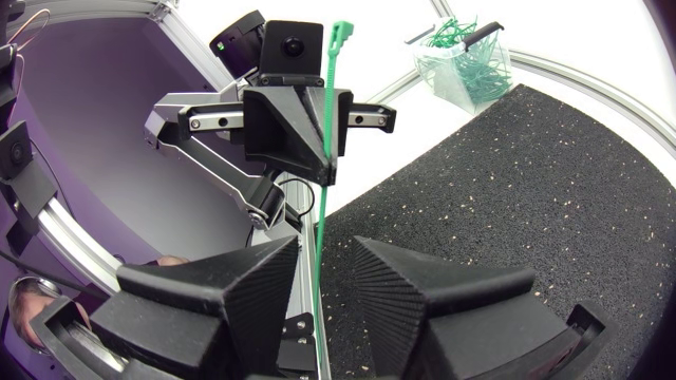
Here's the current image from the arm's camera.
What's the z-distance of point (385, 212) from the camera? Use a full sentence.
The distance between the lens and point (385, 212) is 0.42 m.
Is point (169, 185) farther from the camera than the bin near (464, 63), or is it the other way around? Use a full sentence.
Given point (169, 185) and the bin near (464, 63), the farther one from the lens is point (169, 185).
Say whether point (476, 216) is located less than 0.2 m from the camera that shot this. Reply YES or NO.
NO
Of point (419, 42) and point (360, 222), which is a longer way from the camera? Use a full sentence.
Between point (419, 42) and point (360, 222), the one lying at greater depth is point (419, 42).
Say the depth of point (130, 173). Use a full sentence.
Seen from the camera, point (130, 173) lies at a depth of 1.15 m.
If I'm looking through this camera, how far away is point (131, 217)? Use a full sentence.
The depth of point (131, 217) is 1.01 m.
